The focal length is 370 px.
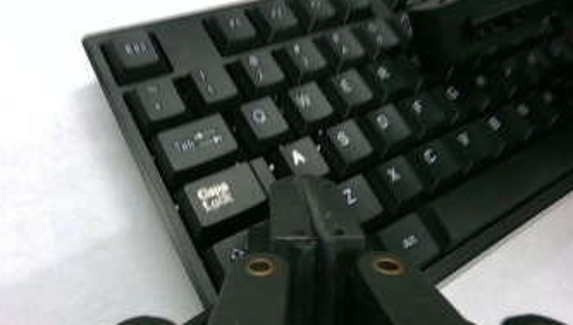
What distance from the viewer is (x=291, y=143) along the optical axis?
4.86 inches

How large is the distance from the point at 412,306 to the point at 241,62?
101 mm

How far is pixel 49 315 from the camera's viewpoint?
100mm

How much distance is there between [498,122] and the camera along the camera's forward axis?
15.3cm

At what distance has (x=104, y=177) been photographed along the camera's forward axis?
123 millimetres

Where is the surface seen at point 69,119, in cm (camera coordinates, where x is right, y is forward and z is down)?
(-7.7, 13.0, -1.5)

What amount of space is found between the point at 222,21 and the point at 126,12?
5.1 cm

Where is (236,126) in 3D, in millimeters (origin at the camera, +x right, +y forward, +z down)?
(-17, 125, -12)

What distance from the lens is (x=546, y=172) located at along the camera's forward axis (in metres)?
0.150

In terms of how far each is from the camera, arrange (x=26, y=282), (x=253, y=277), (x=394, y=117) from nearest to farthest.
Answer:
(x=253, y=277) → (x=26, y=282) → (x=394, y=117)

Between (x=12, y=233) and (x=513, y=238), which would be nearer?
(x=12, y=233)

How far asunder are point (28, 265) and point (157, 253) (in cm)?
3.7

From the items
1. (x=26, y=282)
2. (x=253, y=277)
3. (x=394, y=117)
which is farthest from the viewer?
(x=394, y=117)

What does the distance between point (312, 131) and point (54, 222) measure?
8.9 cm

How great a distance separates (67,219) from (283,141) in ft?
0.240

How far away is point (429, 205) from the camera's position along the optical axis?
0.421ft

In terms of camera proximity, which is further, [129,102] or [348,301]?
[129,102]

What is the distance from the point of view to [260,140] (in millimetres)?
120

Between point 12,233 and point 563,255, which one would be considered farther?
point 563,255

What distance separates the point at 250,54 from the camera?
5.35 inches

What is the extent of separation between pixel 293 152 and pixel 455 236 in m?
0.060

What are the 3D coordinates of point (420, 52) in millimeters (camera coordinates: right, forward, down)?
(53, 154, -44)

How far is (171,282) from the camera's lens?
4.44 inches
